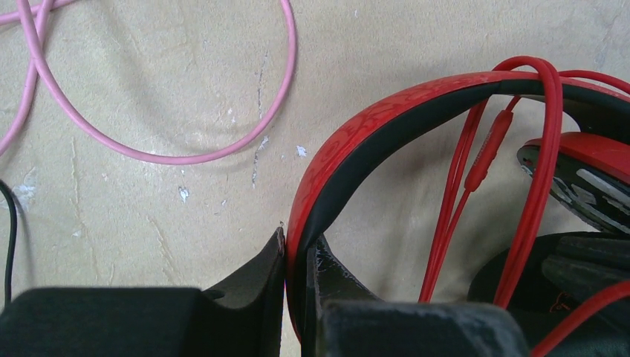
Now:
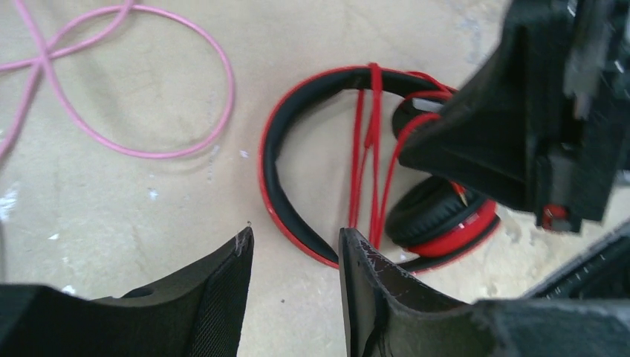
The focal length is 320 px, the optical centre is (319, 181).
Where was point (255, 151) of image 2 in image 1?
[316, 149]
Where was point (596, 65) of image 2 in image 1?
out of view
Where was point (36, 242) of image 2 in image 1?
[59, 237]
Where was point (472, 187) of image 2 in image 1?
moved
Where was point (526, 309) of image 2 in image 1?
on the gripper
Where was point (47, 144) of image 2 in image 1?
[63, 123]
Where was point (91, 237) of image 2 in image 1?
[116, 238]
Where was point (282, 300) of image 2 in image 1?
hidden
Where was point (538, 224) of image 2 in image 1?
out of view
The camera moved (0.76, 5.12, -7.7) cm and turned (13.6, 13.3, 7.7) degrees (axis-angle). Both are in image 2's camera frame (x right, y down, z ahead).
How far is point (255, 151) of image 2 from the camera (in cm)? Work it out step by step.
In image 1: (316, 149)
Lens distortion: small
Corrected for the turn = (316, 149) rotated by (-13.6, -13.3, -7.7) degrees = (241, 232)
Parallax in y = 232 - 151 = 81 px
Pixels from centre = 232 - 181 = 51 px
Depth = (focal length * move down - pixels from centre * move ahead) / parallax = (320 * 5.12 - 51 * (-7.7)) / 81 = (1638.4 - (-392.7)) / 81 = 2031.1 / 81 = 25.1 cm
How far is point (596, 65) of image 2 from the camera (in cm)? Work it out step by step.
In image 1: out of view, so can't triangulate
Depth ≈ 8.0 cm
